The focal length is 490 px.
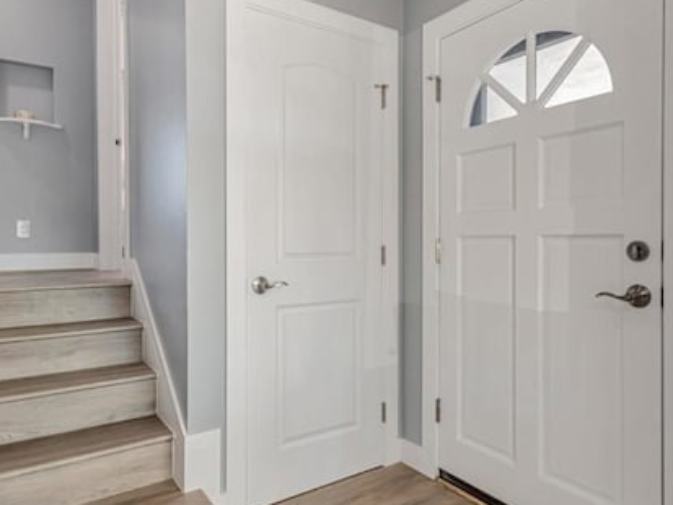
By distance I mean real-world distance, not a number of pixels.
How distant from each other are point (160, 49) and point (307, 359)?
1.48m

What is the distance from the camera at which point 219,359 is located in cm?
192

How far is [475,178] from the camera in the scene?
6.72 ft

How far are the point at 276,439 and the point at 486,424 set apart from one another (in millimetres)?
879

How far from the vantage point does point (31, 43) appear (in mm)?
3472

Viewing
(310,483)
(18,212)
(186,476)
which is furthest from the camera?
(18,212)

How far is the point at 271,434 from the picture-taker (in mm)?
2047

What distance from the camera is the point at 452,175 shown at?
2146 mm

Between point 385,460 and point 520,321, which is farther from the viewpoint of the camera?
point 385,460

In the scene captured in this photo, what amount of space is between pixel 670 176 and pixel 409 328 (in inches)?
50.8

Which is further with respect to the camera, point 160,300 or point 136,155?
point 136,155

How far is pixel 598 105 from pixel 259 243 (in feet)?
4.37

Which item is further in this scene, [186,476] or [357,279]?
[357,279]

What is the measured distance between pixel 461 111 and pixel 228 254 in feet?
3.79

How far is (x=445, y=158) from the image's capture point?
7.13 ft

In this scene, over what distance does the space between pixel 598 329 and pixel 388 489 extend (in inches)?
44.9

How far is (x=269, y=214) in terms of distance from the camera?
2.04 meters

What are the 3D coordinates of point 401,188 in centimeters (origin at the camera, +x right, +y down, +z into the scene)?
(32, -32, 240)

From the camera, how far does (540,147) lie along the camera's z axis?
179 centimetres

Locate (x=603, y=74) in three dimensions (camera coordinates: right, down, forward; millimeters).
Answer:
(888, -593, 1614)

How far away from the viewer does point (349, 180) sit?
2.25m

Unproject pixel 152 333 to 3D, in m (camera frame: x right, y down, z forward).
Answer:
(-0.81, 0.36, 2.16)

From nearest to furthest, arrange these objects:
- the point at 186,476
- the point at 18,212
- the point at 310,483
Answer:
the point at 186,476 → the point at 310,483 → the point at 18,212
